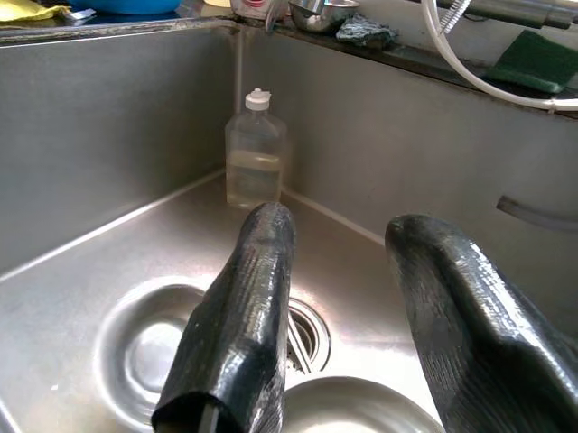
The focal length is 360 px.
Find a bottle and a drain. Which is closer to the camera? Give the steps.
Bottle: pixel (255, 152), depth ≈ 48.4 cm
Drain: pixel (303, 335), depth ≈ 38.3 cm
Depths: 38.3 < 48.4
Closer to the camera: drain
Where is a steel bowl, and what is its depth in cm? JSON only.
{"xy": [361, 406], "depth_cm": 30.0}
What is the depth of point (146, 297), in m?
0.399
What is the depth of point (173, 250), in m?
0.459
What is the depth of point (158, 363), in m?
0.350
